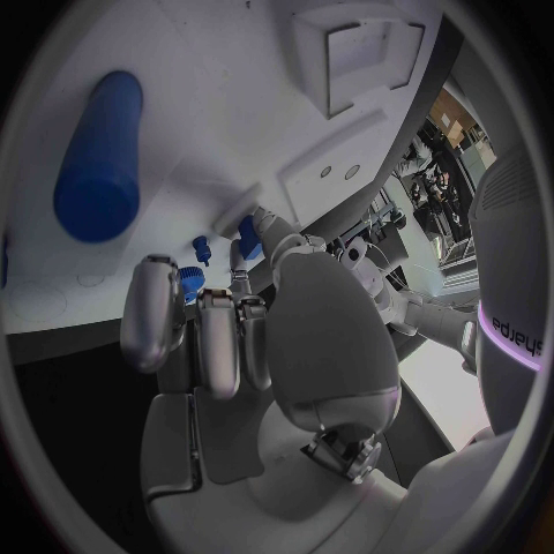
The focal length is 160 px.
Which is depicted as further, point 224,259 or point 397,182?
point 397,182

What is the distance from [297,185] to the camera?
0.423 ft

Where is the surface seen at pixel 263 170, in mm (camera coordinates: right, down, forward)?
(-7, -63, 105)

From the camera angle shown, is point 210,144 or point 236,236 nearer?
point 210,144

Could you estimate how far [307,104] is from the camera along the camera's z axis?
0.230ft

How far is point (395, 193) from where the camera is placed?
2122mm

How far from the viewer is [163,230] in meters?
0.09

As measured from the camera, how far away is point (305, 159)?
0.11m

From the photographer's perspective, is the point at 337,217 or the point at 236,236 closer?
the point at 236,236

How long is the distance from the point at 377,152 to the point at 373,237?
4.812 feet

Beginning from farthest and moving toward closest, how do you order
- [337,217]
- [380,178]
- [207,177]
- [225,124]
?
[337,217] → [380,178] → [207,177] → [225,124]

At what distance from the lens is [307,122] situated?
83mm

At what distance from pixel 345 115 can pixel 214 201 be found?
0.372ft

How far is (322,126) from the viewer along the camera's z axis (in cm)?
9.0

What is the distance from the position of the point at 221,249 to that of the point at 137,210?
0.11 meters

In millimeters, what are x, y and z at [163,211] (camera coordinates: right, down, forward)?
(-69, -33, 80)

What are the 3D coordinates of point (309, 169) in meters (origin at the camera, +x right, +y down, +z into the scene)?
(0.030, -0.072, 0.116)

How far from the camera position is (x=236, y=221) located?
0.412 feet

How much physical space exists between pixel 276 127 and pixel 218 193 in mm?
52

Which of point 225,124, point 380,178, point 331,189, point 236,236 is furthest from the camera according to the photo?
point 380,178

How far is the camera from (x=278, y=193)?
0.14 meters

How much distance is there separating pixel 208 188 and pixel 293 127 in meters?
0.06

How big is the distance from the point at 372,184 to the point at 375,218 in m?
1.22
